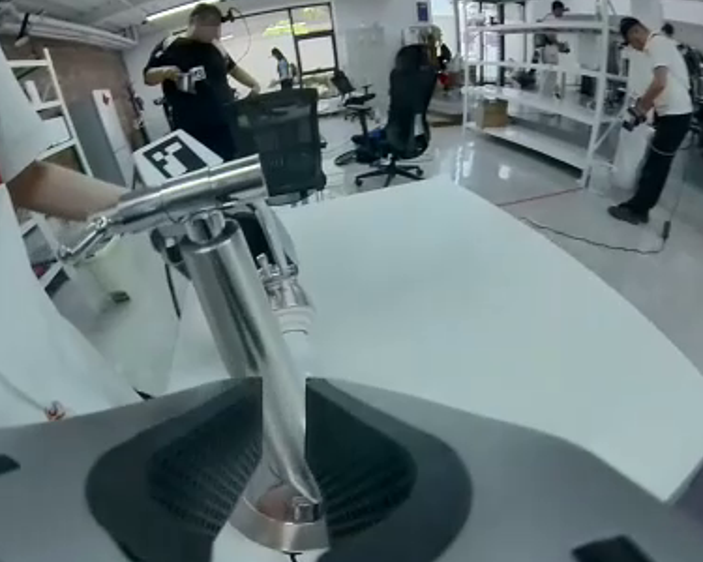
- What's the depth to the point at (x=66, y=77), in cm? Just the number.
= 178
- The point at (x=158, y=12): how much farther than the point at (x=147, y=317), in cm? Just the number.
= 95
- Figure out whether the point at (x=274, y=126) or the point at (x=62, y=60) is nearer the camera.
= point at (x=274, y=126)
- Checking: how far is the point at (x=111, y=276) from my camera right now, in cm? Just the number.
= 131
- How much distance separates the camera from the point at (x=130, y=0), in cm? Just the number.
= 185
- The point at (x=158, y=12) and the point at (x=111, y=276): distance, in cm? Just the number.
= 405
